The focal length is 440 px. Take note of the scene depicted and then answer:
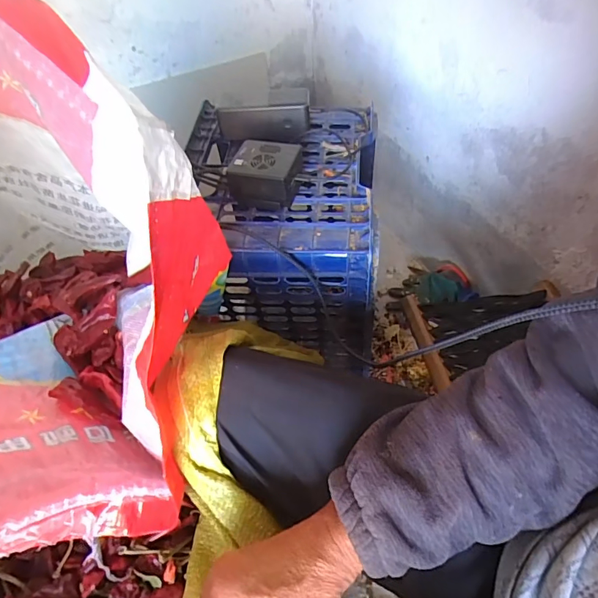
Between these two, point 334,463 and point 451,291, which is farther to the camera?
point 451,291

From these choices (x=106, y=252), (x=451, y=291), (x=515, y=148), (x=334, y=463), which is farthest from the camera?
(x=451, y=291)

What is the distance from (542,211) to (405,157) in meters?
0.364

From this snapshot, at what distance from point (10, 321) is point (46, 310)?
43 mm

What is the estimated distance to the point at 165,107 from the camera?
1038 millimetres

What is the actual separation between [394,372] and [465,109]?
0.501 meters

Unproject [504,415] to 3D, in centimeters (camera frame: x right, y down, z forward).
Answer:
(13.9, 7.9, 29.6)

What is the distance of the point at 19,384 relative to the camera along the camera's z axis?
441mm

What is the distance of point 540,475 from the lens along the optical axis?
292 millimetres

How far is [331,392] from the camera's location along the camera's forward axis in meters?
0.380

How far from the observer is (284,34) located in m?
1.005

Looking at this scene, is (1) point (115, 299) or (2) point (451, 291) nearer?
(1) point (115, 299)

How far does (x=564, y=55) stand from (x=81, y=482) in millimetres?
720

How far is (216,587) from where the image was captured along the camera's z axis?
0.912 feet

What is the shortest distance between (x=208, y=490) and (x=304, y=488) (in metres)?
0.079

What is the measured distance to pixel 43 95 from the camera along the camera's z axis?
301mm

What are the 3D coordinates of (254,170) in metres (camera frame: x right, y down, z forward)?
(-0.053, -0.152, 0.517)

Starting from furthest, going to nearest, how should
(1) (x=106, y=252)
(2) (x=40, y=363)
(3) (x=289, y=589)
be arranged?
(1) (x=106, y=252), (2) (x=40, y=363), (3) (x=289, y=589)

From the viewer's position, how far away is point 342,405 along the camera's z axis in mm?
371

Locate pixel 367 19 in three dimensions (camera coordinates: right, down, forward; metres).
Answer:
(0.121, -0.494, 0.773)

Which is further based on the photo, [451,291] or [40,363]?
[451,291]

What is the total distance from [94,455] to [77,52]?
317mm

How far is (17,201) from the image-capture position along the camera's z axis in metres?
0.553
